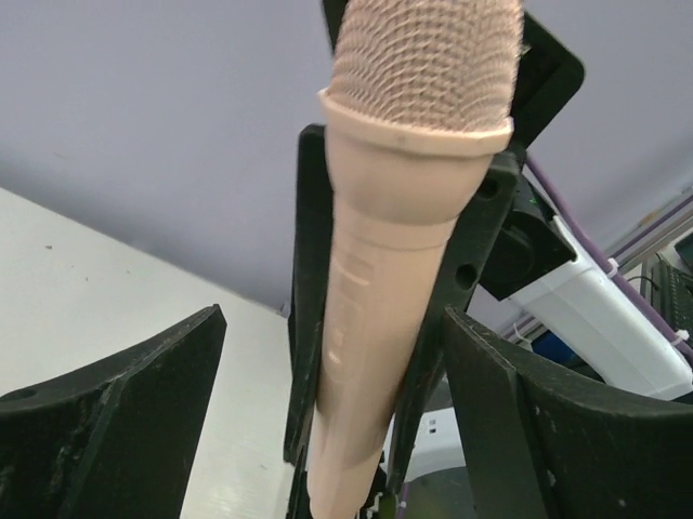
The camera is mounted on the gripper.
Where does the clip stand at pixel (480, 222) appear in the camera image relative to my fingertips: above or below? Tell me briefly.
The clip stand at pixel (480, 222) appears above the fingertips in the camera image.

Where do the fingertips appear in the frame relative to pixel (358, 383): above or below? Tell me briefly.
In the frame, the fingertips are above pixel (358, 383).

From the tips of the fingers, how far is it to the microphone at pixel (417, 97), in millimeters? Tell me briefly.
The microphone at pixel (417, 97) lies roughly 81mm from the fingertips.

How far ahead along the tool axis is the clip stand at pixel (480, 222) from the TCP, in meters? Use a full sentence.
Counting only the direction the gripper points, the clip stand at pixel (480, 222) is ahead of the jaw tips by 0.028m.

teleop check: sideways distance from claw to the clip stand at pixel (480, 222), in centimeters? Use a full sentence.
The arm's lateral step to align the jaws with the clip stand at pixel (480, 222) is 5.3cm to the right.

